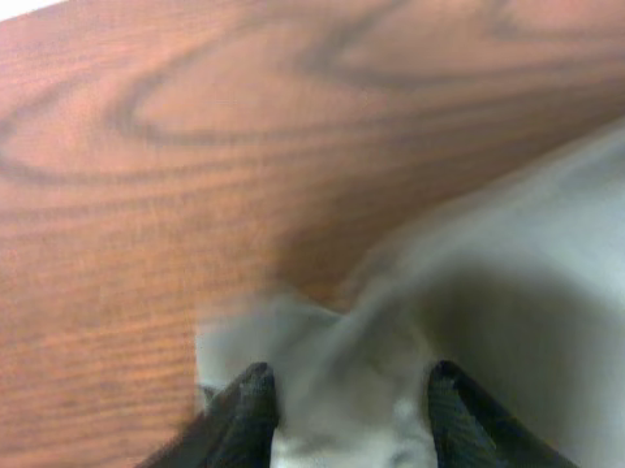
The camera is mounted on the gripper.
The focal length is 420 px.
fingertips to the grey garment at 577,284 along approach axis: 7 cm.
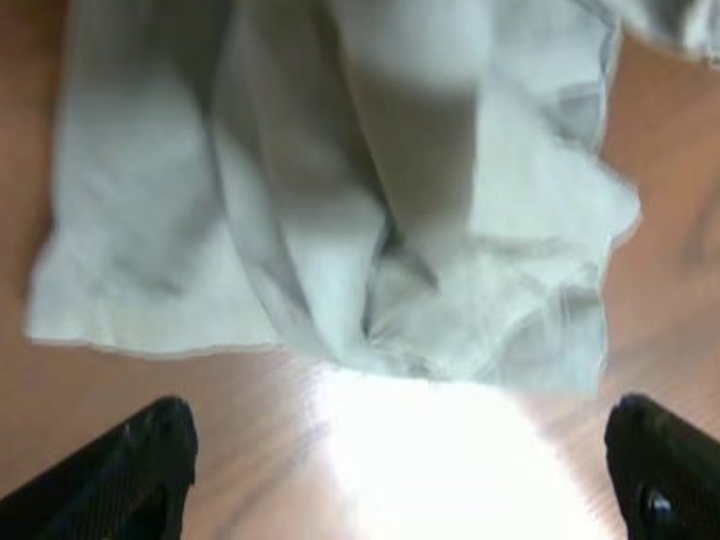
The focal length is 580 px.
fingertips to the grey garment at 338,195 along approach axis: 16 cm.
